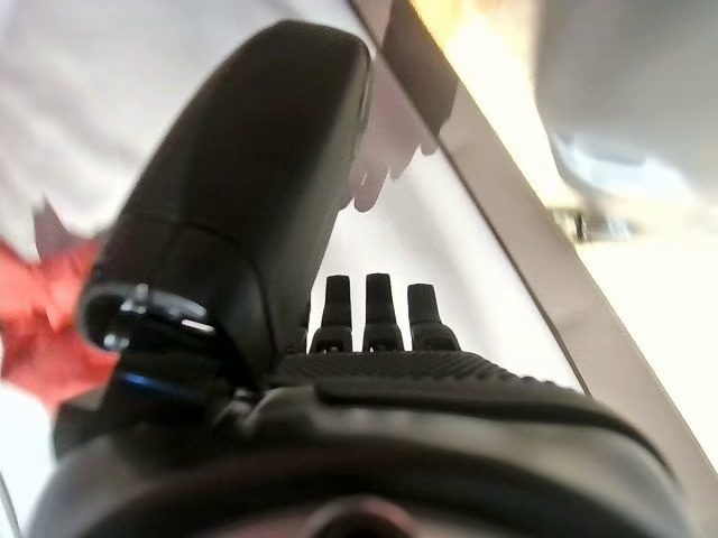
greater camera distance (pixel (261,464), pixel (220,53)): pixel (220,53)
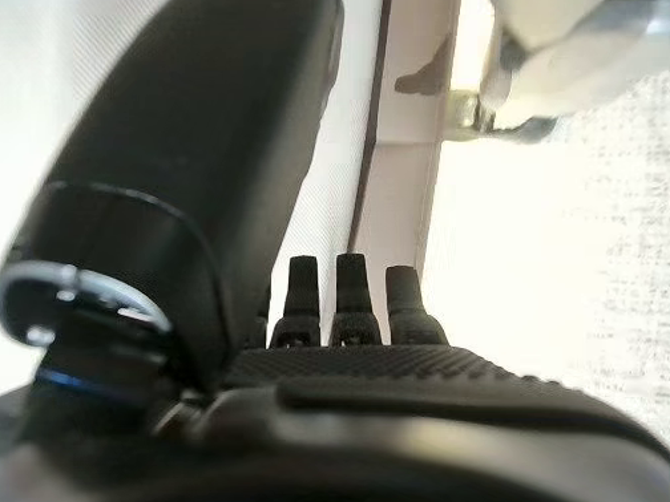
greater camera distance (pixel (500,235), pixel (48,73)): pixel (500,235)
